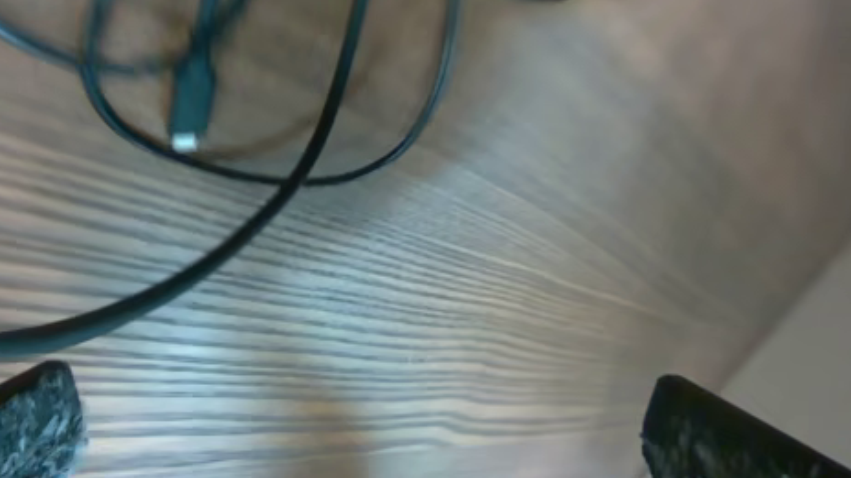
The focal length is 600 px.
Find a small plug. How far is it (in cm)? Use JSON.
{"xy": [191, 107], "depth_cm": 18.2}
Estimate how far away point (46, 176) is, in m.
0.17
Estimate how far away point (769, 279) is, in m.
0.58
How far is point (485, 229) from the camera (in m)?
0.30
